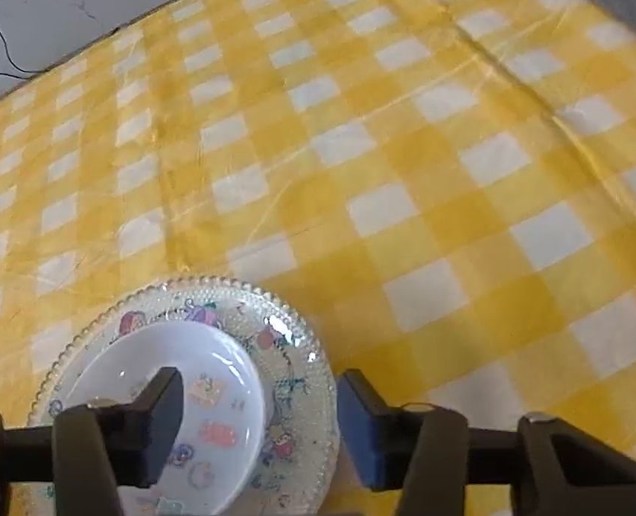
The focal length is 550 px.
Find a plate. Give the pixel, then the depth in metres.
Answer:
(307, 343), 0.226 metres

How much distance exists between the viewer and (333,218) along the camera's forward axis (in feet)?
0.931

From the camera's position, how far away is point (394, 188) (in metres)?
0.284

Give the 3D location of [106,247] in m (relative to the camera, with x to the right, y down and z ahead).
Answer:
(-0.129, -0.006, 0.324)

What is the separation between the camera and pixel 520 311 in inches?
8.77

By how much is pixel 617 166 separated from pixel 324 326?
0.542 feet

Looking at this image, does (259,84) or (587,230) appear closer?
(587,230)

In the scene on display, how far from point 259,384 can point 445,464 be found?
5.43 inches

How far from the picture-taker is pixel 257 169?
324 mm

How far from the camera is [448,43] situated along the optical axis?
0.344 m

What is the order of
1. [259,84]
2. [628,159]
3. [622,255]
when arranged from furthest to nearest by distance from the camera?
[259,84] → [628,159] → [622,255]

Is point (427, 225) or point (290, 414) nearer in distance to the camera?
point (290, 414)

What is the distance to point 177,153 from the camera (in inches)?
14.11

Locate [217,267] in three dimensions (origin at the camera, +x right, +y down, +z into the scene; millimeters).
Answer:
(-52, 5, 287)

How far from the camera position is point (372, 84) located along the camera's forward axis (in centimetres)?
34.1

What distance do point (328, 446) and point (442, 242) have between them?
0.358 feet

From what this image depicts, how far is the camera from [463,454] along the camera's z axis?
8.1 centimetres

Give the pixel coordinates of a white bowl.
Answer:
(196, 379)

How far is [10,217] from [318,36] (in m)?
0.273
